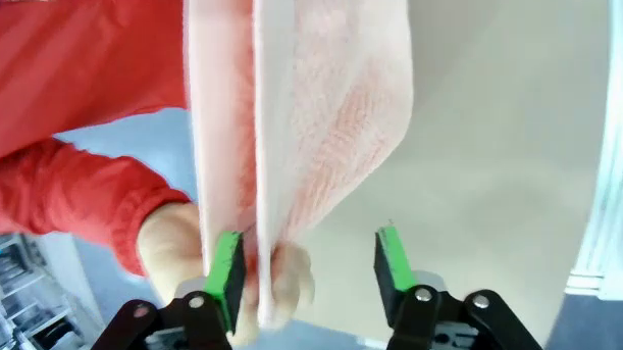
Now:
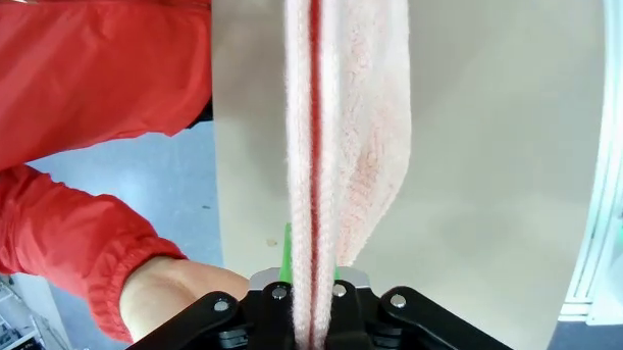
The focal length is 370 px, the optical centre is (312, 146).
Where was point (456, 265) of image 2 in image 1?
[462, 232]
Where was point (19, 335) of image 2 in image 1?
[52, 314]
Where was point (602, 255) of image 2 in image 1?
[612, 228]
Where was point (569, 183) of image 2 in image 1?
[572, 152]
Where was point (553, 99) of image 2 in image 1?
[554, 69]
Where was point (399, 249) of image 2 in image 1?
[407, 215]
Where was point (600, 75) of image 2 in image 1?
[601, 45]
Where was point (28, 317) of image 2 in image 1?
[60, 297]
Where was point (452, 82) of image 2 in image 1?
[453, 53]
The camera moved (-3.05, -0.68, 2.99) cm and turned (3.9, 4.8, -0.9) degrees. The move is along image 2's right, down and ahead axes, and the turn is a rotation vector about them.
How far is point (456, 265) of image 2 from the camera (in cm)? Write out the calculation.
Same point in image 1: (462, 232)
Lens distortion: too large to triangulate
Depth by eye ~ 50.7 cm
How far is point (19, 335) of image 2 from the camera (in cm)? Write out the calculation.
Same point in image 1: (52, 314)
Lens distortion: too large to triangulate
Depth by eye ~ 324.8 cm
